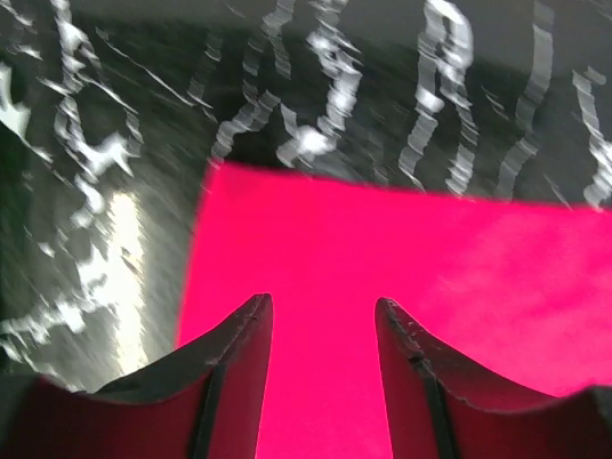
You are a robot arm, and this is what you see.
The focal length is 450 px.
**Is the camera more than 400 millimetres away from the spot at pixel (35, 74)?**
No

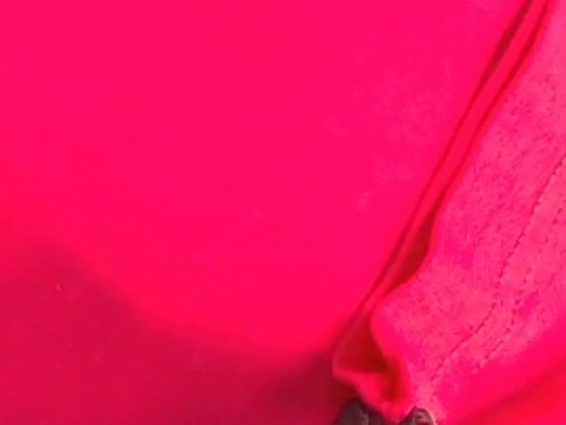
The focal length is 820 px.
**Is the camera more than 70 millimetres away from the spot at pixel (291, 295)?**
Yes

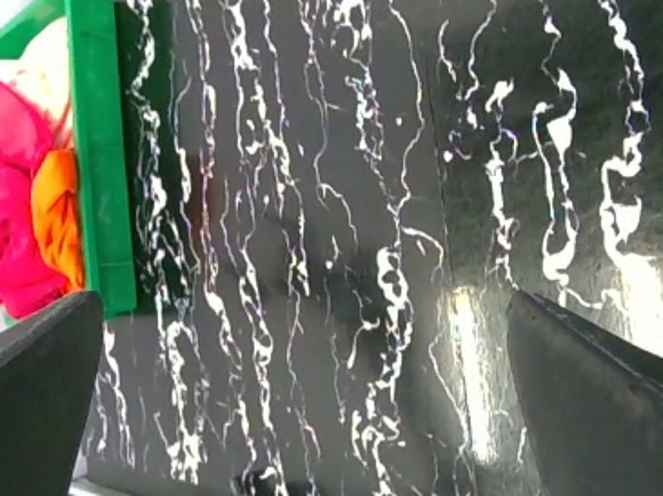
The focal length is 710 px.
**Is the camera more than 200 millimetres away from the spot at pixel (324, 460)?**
Yes

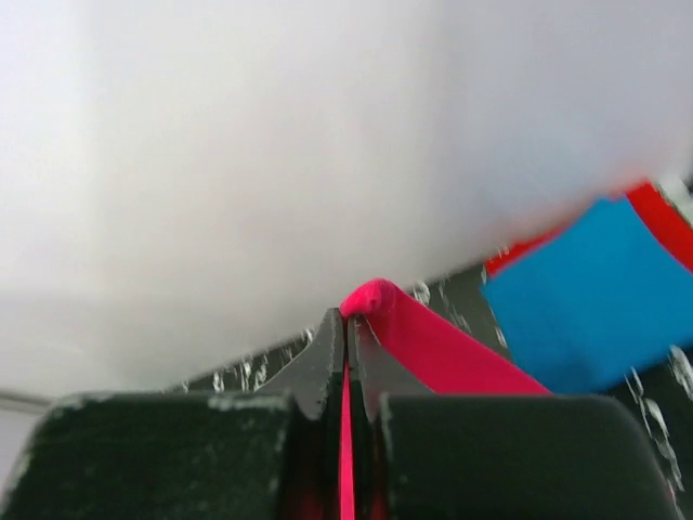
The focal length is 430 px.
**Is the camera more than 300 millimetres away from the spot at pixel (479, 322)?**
Yes

